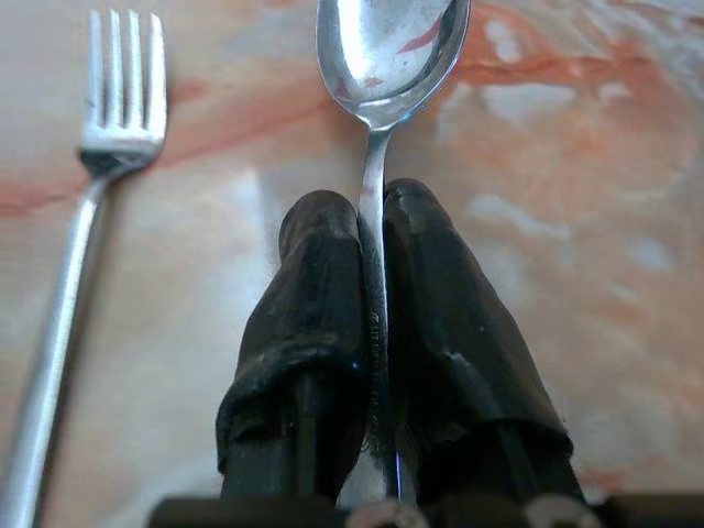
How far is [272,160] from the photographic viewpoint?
120 mm

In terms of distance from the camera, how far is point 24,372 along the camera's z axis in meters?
0.08

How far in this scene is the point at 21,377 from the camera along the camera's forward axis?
0.08 meters

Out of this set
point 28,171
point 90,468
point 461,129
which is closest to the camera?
point 90,468

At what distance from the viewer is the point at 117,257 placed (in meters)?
0.10

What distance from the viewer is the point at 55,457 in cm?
7.8

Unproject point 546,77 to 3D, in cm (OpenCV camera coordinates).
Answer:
(7.6, -6.8, 16.5)

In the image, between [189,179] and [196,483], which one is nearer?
[196,483]

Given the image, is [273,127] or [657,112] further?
[657,112]

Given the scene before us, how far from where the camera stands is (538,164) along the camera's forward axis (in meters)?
0.14

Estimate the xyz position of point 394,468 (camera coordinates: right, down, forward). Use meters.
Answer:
(0.007, 0.031, 0.064)

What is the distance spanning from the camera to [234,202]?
11.2cm

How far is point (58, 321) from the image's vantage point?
0.09 metres

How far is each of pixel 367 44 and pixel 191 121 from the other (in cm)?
5.5

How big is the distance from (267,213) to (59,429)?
0.06 meters

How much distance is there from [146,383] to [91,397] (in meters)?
0.01

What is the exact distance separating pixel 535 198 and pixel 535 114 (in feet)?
0.13
